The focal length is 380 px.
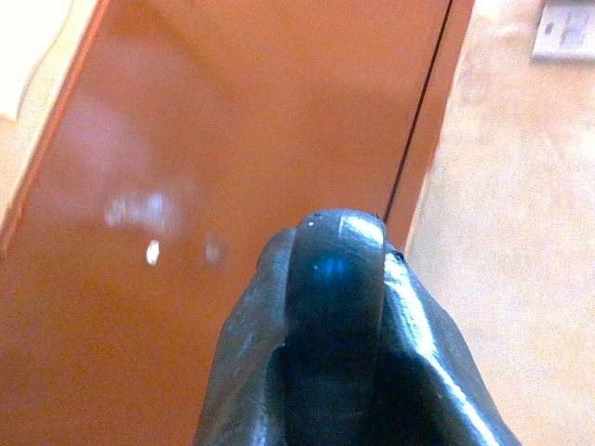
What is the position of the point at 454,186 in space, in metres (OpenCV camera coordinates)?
(0.248, -0.050, 0.602)

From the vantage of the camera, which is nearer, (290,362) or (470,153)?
(290,362)

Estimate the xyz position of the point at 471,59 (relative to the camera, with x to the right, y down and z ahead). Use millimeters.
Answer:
(301, -277, 655)

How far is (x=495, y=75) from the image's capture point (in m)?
0.632

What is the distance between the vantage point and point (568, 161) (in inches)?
22.06

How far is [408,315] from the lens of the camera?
0.063m

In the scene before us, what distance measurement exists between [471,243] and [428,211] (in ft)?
0.267

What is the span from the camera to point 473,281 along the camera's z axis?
551 mm

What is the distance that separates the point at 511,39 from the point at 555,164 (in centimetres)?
23.9

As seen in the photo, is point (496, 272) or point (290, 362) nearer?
point (290, 362)

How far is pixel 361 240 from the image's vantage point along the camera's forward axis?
6.3 centimetres

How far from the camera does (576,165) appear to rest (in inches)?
21.85

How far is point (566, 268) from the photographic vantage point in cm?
51.9

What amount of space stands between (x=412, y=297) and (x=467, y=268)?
0.548m

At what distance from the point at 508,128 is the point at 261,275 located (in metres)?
0.648

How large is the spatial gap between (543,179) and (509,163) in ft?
0.168

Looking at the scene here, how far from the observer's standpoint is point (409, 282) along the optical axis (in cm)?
6.9

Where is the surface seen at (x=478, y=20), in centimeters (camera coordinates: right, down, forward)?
(31.8, -34.9, 66.8)

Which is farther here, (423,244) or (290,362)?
(423,244)

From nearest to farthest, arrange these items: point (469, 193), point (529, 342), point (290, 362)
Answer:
point (290, 362) → point (529, 342) → point (469, 193)

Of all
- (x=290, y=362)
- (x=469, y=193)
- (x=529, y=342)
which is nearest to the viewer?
(x=290, y=362)

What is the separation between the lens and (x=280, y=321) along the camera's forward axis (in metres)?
0.061
